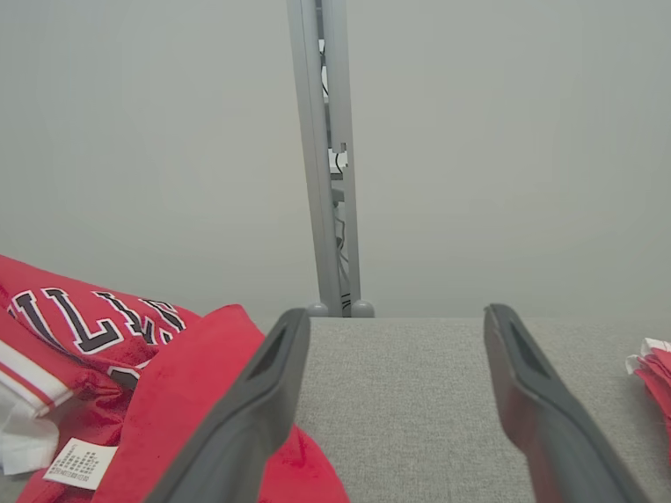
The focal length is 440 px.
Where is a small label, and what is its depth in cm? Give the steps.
Location: (80, 464)
Opposite edges: (75, 485), (85, 441)
Size in the image = sqrt((85 - 75)^2 + (485 - 441)^2) = 45 px
Physical size ≈ 2.4 cm
Distance from the camera = focal length * physical size / size in the image = 440 * 2.4 / 45 = 23.5 cm
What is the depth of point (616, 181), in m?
0.629
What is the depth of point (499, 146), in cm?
62.8
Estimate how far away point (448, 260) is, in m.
0.699
